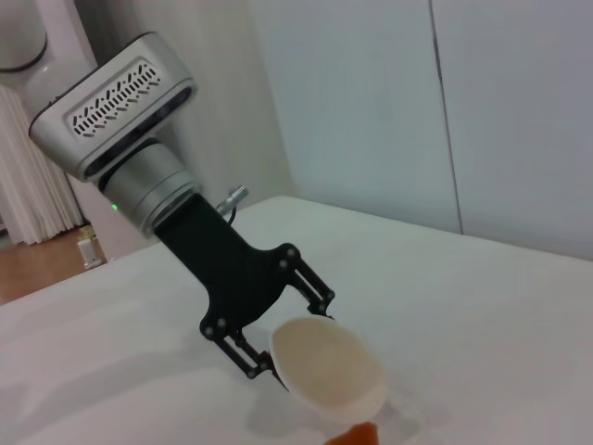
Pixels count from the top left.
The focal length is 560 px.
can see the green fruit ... no
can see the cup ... yes
